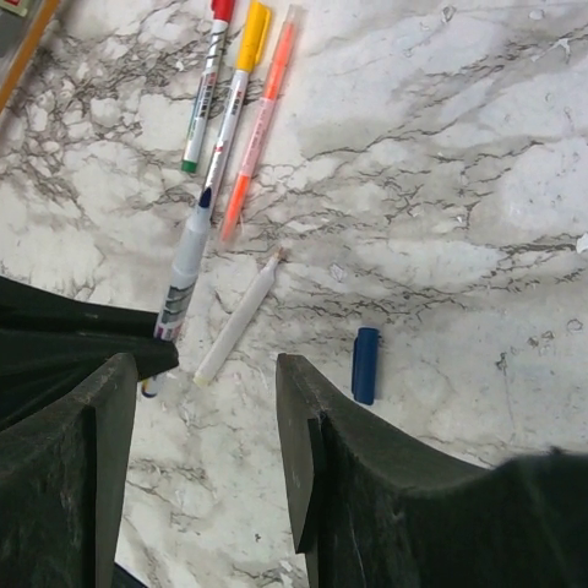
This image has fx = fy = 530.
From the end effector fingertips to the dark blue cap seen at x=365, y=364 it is 165 mm.
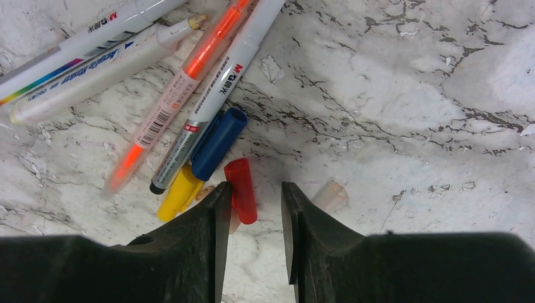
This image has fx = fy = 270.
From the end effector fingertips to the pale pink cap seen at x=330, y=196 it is 42 mm.
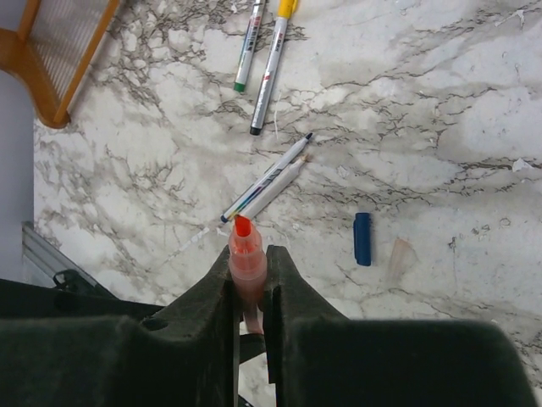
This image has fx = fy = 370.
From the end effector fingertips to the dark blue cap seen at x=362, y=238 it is 161 mm.
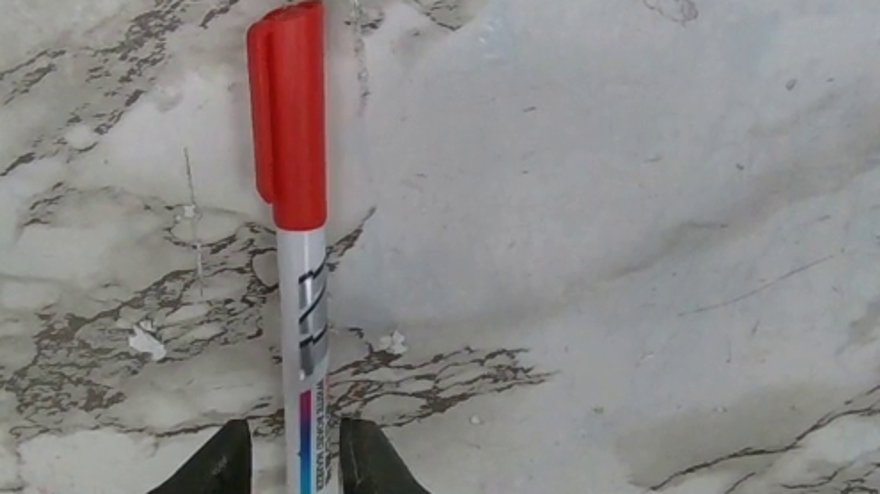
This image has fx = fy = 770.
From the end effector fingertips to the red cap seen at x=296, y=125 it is 59 mm.
